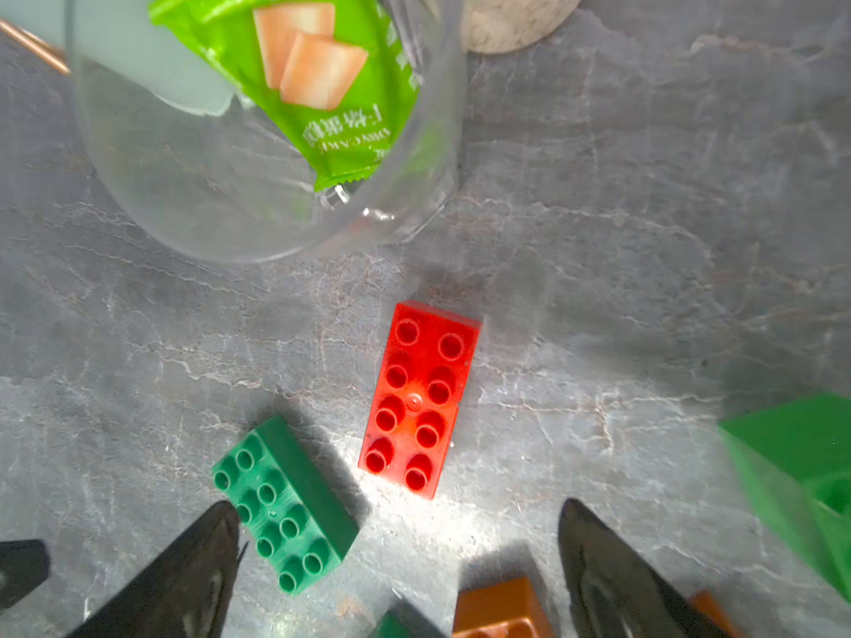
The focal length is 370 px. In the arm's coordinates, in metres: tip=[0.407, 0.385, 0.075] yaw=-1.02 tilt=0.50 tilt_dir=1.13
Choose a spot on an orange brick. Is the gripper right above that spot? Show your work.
Orange brick: pixel (498, 611)
Going straight down, the gripper lands at: (431, 451)
Error right in the image ≈ 0.024 m
Error up in the image ≈ -0.058 m
Image right, in the arm's axes = (cos(yaw), sin(yaw)) = (cos(-1.02), sin(-1.02)) = (0.523, -0.852)
Image up, in the arm's axes = (-sin(yaw), cos(yaw)) = (0.852, 0.523)
Move = error right × image right + error up × image up = 0.024 × (0.523, -0.852) + (-0.058) × (0.852, 0.523) = (-0.037, -0.051) m
Goal = tip + move = (0.407, 0.385) + (-0.037, -0.051) = (0.370, 0.334) m
Length of the move = √((-0.037)² + (-0.051)²) = 0.063 m
Lined up (within 0.02 m)? 0.063 ≥ 0.02, so no
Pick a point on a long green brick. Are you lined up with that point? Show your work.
Long green brick: pixel (297, 520)
Going straight down, the gripper lands at: (431, 451)
Error right in the image ≈ -0.055 m
Error up in the image ≈ -0.033 m
Image right, in the arm's axes = (cos(yaw), sin(yaw)) = (cos(-1.02), sin(-1.02)) = (0.523, -0.852)
Image up, in the arm's axes = (-sin(yaw), cos(yaw)) = (0.852, 0.523)
Move = error right × image right + error up × image up = -0.055 × (0.523, -0.852) + (-0.033) × (0.852, 0.523) = (-0.057, 0.030) m
Goal = tip + move = (0.407, 0.385) + (-0.057, 0.030) = (0.350, 0.415) m
Length of the move = √((-0.057)² + 0.030²) = 0.064 m
Lined up (within 0.02 m)? 0.064 ≥ 0.02, so no
